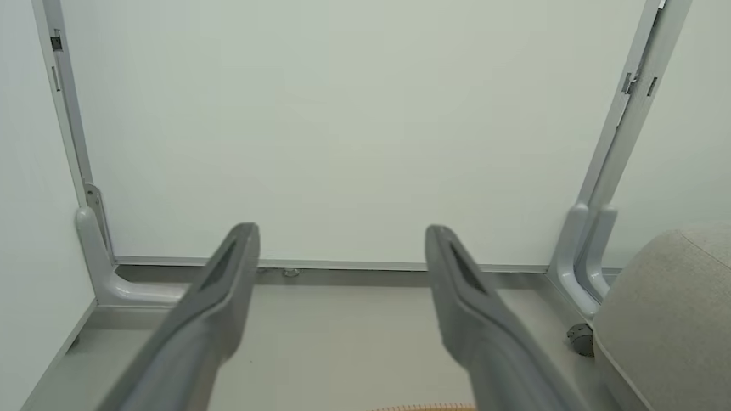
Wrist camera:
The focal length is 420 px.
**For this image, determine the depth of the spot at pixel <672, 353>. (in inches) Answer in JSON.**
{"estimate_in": 21.8}

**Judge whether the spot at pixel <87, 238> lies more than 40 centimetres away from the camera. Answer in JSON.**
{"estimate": true}

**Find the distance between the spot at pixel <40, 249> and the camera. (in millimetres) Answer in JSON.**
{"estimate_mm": 514}

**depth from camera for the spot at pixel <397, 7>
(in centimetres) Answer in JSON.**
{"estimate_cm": 66.9}

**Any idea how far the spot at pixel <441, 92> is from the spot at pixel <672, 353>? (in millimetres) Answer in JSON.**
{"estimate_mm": 506}

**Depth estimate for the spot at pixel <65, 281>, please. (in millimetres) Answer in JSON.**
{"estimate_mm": 578}

